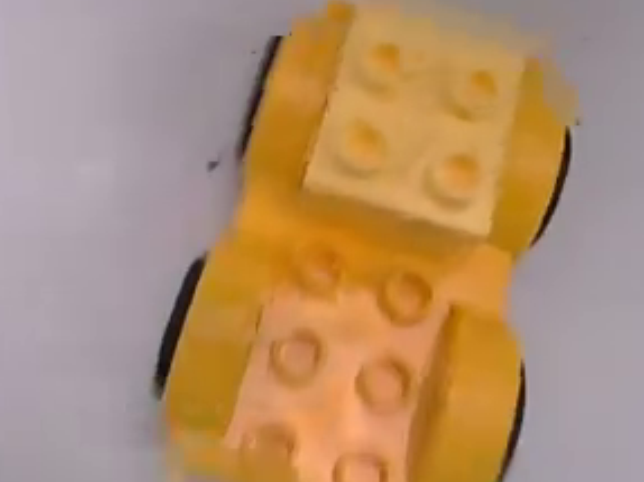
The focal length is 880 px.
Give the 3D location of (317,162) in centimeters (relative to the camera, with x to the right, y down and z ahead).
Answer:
(-0.1, -1.3, 14.5)

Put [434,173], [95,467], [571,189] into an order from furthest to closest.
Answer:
[571,189] → [95,467] → [434,173]

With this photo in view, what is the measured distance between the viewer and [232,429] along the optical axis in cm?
14.8

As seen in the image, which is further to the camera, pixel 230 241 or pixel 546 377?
pixel 546 377

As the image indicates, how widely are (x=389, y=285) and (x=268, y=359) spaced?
0.024 meters

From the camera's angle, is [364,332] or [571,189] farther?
[571,189]

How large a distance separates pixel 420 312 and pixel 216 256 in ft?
0.120

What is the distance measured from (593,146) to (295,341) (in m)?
0.087

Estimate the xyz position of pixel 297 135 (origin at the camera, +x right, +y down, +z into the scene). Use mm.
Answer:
(-5, -19, 157)

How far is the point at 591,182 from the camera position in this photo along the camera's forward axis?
0.194m

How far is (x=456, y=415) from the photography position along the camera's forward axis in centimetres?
14.5

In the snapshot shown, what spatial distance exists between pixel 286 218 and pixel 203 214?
1.10 inches

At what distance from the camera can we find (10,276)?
17.3cm

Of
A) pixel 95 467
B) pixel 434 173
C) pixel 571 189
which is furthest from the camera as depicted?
pixel 571 189

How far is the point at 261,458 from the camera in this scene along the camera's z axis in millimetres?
148

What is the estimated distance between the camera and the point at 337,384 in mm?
152

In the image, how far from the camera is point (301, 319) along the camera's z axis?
0.154 meters

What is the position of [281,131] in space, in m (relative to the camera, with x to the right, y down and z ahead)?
(-0.008, -0.020, 0.158)

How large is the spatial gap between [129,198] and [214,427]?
56 millimetres

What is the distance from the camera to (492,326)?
0.153m

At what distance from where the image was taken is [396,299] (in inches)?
6.16

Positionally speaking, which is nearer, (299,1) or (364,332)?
(364,332)

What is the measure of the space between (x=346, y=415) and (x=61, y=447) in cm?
5.5
